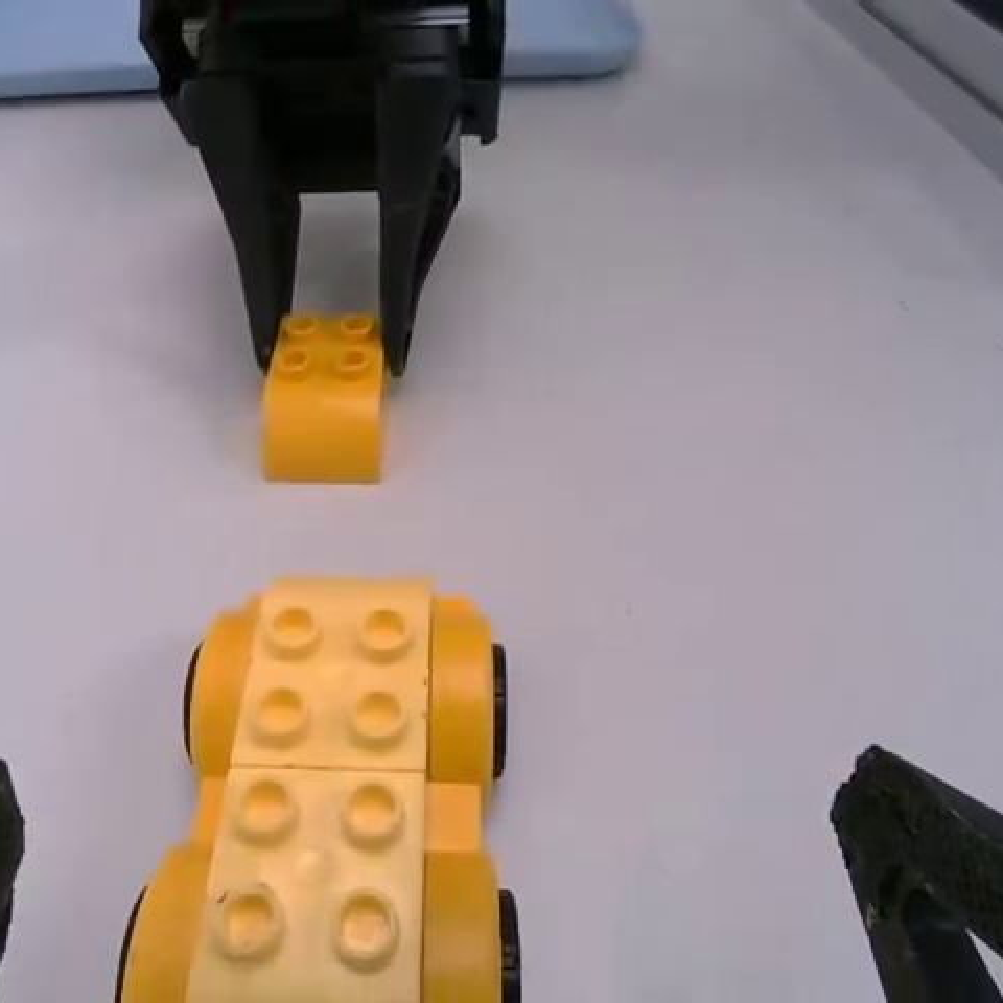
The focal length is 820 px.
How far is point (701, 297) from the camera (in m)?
0.279
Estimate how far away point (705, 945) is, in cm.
14.7
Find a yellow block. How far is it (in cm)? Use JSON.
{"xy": [329, 366], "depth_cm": 22.3}
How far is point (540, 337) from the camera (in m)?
0.266
